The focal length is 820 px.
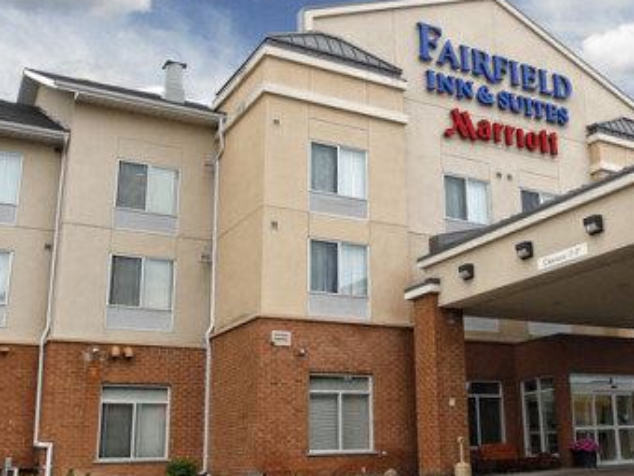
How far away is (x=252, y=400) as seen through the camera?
1925cm

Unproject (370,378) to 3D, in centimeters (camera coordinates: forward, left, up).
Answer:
(2053, -138, -349)

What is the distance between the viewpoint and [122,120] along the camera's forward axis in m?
22.8

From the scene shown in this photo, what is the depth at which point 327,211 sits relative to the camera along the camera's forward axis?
21104 millimetres

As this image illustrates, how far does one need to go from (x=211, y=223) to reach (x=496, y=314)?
8.26 meters

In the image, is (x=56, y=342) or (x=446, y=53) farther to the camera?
(x=446, y=53)

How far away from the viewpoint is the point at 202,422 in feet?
71.2

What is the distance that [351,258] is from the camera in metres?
21.1

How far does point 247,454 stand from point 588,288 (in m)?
8.67

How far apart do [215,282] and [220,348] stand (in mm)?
1979

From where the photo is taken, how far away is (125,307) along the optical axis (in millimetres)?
21716

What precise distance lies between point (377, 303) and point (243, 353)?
3616 mm

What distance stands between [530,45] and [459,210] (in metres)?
6.88

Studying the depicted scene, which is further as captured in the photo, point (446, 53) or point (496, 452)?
point (446, 53)

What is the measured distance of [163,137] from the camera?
23.2m

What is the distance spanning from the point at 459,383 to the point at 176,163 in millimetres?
9834

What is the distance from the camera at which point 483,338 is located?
895 inches

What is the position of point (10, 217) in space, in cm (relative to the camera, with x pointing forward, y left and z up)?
(2202, 762, 54)

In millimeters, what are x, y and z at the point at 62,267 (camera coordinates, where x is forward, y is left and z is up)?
(21282, 6143, -714)

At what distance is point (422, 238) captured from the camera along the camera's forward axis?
22.4m
